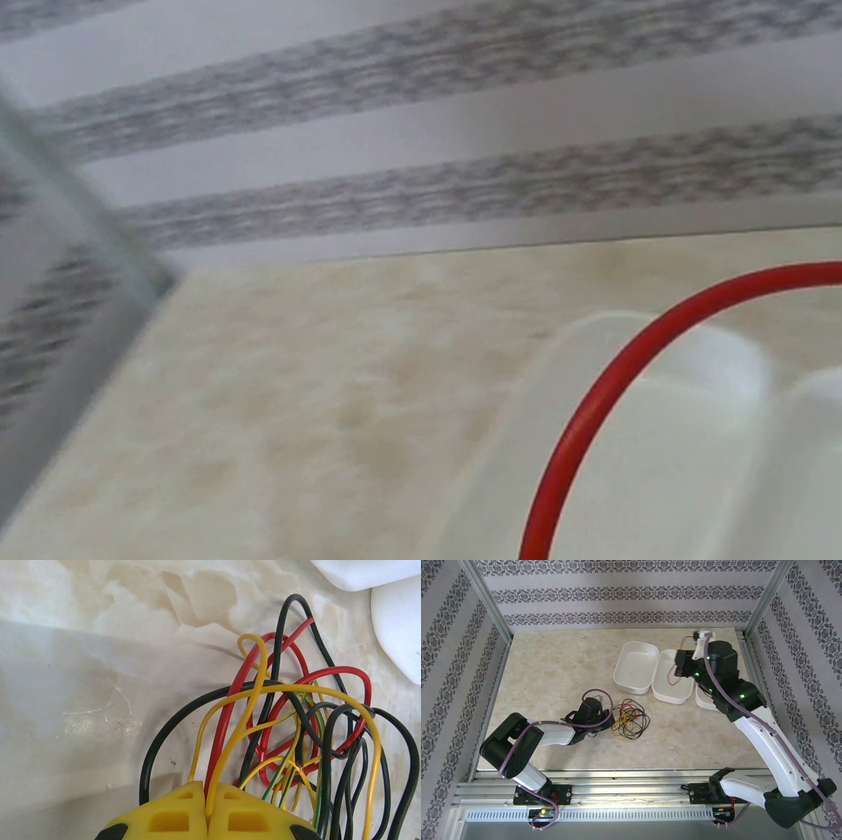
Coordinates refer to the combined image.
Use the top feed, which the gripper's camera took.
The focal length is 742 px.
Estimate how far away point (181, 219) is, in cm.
82.9
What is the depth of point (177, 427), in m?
0.719
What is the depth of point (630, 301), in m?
0.623
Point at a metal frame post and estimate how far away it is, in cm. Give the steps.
Pixel: (27, 164)
Endpoints: (8, 170), (42, 138)
Size in pixels = sqrt((42 - 8)**2 + (170 - 138)**2) = 47 px
Actual size ~ 4.8 cm
Distance = focal length * actual size / size in pixels = 742 * 4.8 / 47 = 75.8 cm
